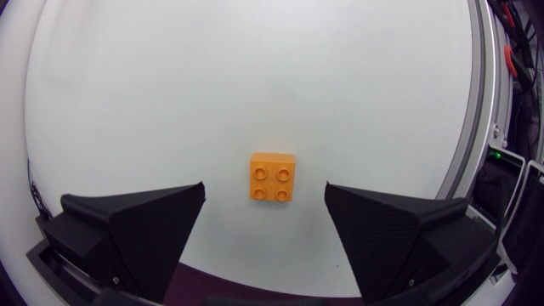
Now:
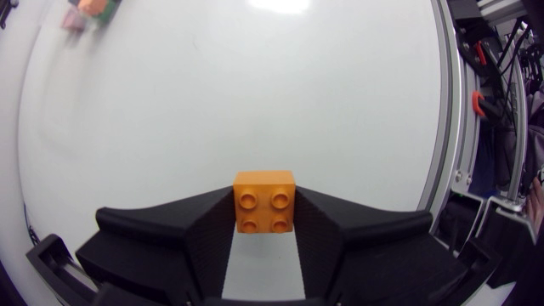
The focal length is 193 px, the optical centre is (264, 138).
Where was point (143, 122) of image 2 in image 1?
[140, 31]
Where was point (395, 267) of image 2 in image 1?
on the gripper
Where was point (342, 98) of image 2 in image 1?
[366, 6]
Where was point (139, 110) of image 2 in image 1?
[139, 20]
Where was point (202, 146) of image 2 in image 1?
[199, 46]
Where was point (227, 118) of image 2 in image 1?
[230, 15]
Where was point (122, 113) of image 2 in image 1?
[122, 28]
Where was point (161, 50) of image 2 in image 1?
out of view
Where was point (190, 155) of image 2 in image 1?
[184, 57]
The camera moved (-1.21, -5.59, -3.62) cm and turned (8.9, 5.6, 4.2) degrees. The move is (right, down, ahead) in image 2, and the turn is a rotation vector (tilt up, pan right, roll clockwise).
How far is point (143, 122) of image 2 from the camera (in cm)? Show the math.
Match in image 1: (140, 31)
Lens distortion: too large to triangulate
Depth by eye ≈ 17.5 cm
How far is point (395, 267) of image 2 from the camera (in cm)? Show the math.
Match in image 1: it moves with the camera, so can't triangulate
Depth by eye ≈ 3.4 cm
